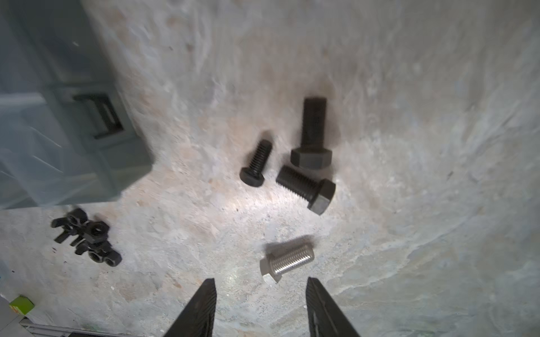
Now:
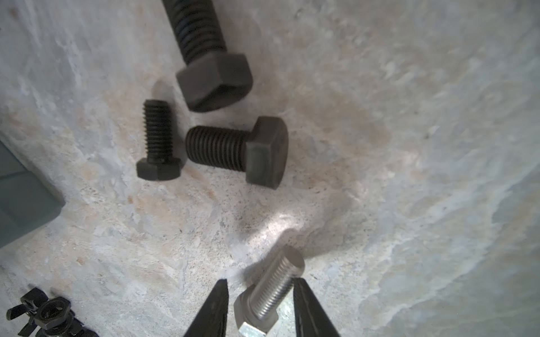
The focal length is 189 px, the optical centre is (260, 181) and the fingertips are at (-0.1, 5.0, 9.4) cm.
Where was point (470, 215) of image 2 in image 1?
[399, 252]
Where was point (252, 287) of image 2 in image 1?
[273, 256]
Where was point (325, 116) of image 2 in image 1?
[353, 185]
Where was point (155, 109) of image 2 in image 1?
[266, 148]
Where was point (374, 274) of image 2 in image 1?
[343, 266]
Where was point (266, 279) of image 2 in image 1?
[288, 254]
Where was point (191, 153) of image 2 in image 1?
[280, 181]
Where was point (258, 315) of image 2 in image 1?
[274, 272]
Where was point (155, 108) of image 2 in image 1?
[266, 147]
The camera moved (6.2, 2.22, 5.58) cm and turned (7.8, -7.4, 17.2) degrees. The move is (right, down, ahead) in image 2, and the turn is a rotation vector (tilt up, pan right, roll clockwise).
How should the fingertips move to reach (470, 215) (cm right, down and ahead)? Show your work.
Match in image 1: (399, 252)
Lens distortion: small, but non-square pixels can throw off triangulation
Depth ≈ 7.8 cm
Right of the camera = (x − centre x) × depth / focal length = (470 − 260) × 7.8 / 189 = 8.7 cm
Down from the camera = (y − centre y) × depth / focal length = (215 − 181) × 7.8 / 189 = 1.4 cm
Offset = (right, down, depth) − fingertips = (8.7, 1.4, 7.8) − (-0.1, 5.0, 9.4) = (8.8, -3.6, -1.6) cm
Between the fingers? no
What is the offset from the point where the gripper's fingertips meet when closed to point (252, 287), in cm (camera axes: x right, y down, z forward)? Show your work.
Match in image 1: (273, 256)
Lens distortion: small
With the camera's turn undone = (273, 256) rotated by (-7.8, 7.4, -17.2) degrees = (327, 278)
Shift in x = 327 − 252 = 75 px
Pixels from centre = 327 − 260 = 67 px
Depth = (focal length × move right − pixels from centre × move ahead) / shift = (189 × 6.2 − 67 × 5.58) / 75 = (1171.8 − 373.86) / 75 = 797.94 / 75 = 10.6 cm
Right of the camera ≈ -0.4 cm
Down from the camera ≈ 5.6 cm
Offset = (right, down, depth) − fingertips = (-0.4, 5.6, 10.6) − (-0.1, 5.0, 9.4) = (-0.3, 0.6, 1.2) cm
Between the fingers? maybe
